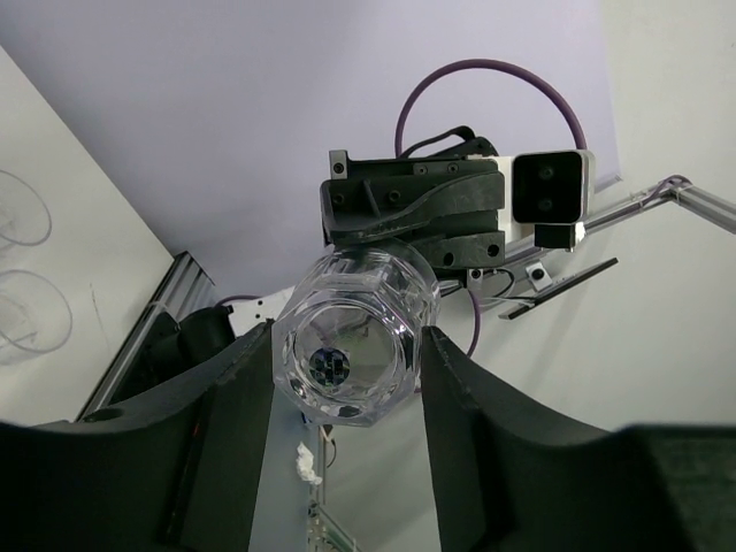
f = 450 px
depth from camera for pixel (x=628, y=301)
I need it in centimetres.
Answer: 116.6 centimetres
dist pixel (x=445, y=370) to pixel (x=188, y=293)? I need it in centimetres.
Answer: 80.7 centimetres
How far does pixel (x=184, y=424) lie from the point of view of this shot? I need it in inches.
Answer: 2.6 inches
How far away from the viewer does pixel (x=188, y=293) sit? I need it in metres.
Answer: 0.833 metres
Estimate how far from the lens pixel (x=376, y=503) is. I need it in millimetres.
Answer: 1536 millimetres
